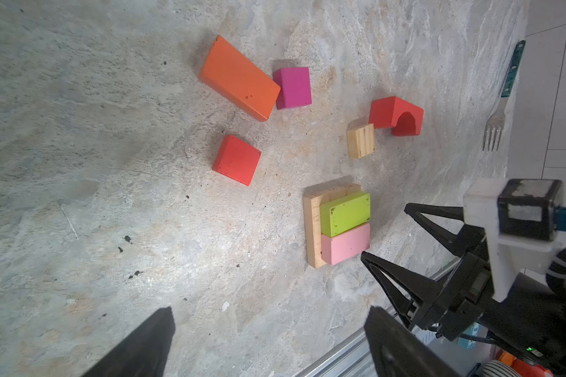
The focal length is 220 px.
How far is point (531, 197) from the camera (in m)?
0.146
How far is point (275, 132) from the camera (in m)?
0.207
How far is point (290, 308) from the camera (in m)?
0.251
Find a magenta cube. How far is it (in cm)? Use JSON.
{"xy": [293, 87], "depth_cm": 19.2}
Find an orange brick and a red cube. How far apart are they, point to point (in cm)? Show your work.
Orange brick: pixel (239, 77), depth ≈ 16.7 cm
Red cube: pixel (237, 159), depth ≈ 17.7 cm
Difference across the image ≈ 5.7 cm
Depth difference = 17.7 - 16.7 = 1.0 cm
Total distance = sqrt(difference across the image^2 + depth difference^2) = sqrt(5.7^2 + 1.0^2) = 5.8 cm
